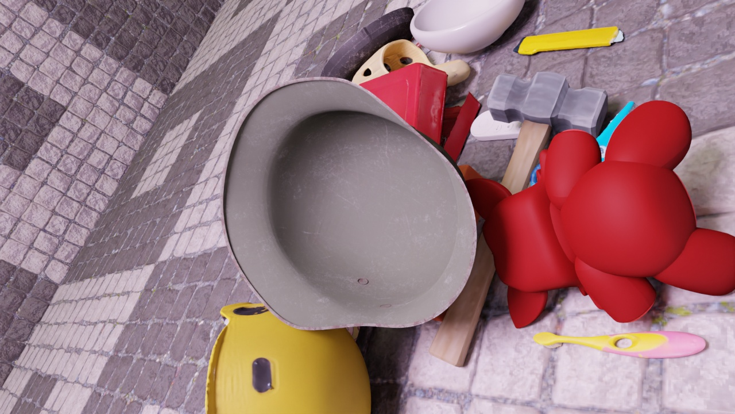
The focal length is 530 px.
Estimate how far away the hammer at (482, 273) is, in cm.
55.6
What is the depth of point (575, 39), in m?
0.659
